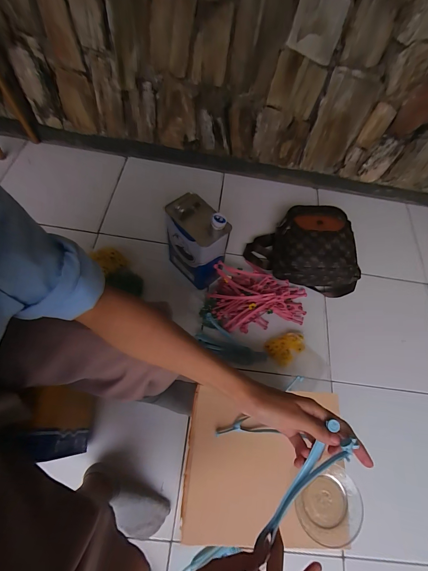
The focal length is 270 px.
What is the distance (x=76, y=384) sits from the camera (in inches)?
17.45

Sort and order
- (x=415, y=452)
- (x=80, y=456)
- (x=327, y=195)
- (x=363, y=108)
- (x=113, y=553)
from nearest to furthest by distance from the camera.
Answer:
(x=113, y=553)
(x=80, y=456)
(x=415, y=452)
(x=363, y=108)
(x=327, y=195)

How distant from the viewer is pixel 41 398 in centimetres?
47.4

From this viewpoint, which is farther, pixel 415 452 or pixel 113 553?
pixel 415 452

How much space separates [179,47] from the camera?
800 millimetres

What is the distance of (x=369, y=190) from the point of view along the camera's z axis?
109.4 cm

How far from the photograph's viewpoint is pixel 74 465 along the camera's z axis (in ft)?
1.97

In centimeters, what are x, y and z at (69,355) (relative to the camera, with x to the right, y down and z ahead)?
(-20.2, 10.0, 38.8)

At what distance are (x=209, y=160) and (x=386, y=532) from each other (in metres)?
1.25

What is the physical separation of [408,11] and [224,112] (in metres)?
0.51

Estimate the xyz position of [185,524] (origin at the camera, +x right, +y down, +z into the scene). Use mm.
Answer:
(-43, 372, 414)

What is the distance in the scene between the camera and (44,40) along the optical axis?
2.700ft

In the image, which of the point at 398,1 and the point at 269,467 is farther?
the point at 398,1

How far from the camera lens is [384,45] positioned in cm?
74.3

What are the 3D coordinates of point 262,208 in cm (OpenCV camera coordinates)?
(20.5, -31.9, 116.2)

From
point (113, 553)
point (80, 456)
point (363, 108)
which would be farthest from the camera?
point (363, 108)

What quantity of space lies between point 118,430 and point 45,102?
3.508 ft

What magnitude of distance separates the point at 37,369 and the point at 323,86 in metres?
1.02

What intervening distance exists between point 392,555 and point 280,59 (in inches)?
51.20

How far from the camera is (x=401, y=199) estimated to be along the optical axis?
1091 millimetres

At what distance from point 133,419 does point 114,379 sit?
353 mm

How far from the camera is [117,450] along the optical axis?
2.118 feet

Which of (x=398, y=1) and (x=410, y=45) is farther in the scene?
(x=410, y=45)
